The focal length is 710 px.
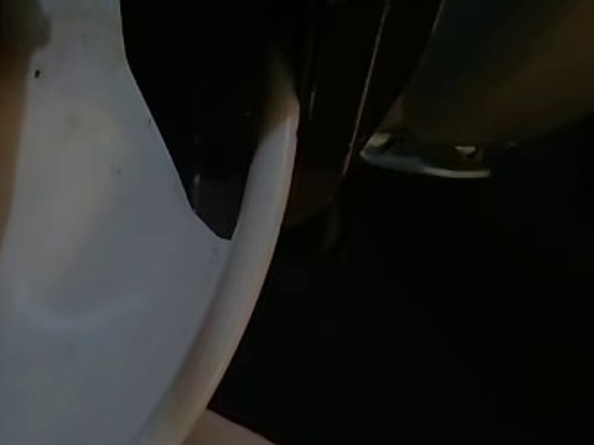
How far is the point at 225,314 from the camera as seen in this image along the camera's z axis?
7.6 cm

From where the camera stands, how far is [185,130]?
68 millimetres

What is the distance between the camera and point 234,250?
7.9cm

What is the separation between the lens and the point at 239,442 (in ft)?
2.167

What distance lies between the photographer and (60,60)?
0.138m

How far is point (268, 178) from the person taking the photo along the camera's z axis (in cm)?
7.7
